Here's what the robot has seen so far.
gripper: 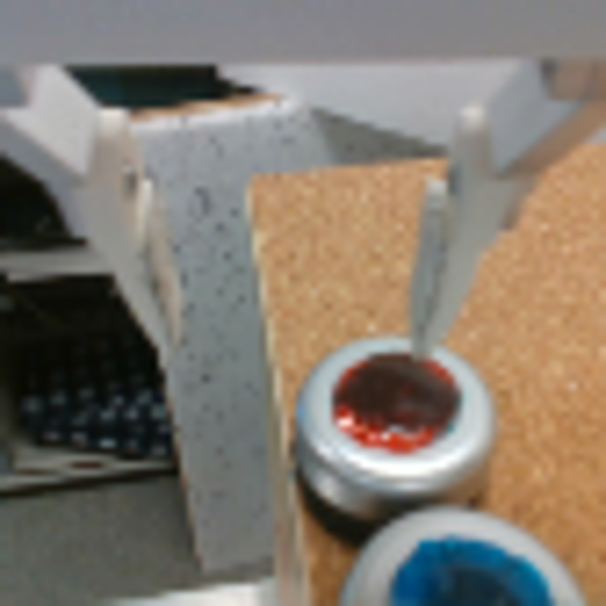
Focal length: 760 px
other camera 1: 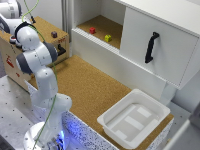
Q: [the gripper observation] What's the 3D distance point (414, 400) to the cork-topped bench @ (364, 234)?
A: Measured point to point, point (414, 400) and the cork-topped bench @ (364, 234) are 0.15 m apart.
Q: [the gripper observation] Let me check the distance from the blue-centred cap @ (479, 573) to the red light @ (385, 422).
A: The red light @ (385, 422) lies at a distance from the blue-centred cap @ (479, 573) of about 0.06 m.
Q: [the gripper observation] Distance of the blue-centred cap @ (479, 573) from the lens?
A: The estimated depth of the blue-centred cap @ (479, 573) from the camera is 0.20 m.
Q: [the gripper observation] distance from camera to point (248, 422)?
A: From where the picture was taken, point (248, 422) is about 1.40 m away.
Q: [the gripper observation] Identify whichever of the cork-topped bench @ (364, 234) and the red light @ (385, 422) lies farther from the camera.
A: Looking at the cork-topped bench @ (364, 234) and the red light @ (385, 422), the one further back is the cork-topped bench.
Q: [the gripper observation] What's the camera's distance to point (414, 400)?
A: Looking through the camera, point (414, 400) is about 0.25 m away.
